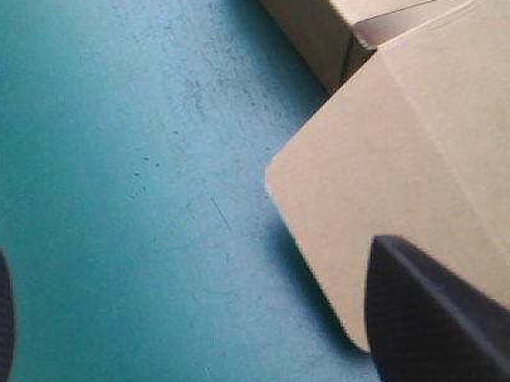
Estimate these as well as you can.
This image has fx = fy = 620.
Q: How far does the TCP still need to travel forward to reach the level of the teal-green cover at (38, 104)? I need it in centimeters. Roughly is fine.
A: Looks like 36cm.
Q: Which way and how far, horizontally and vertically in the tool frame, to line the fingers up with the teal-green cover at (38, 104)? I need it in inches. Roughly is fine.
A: Move 4in left and 3in down.
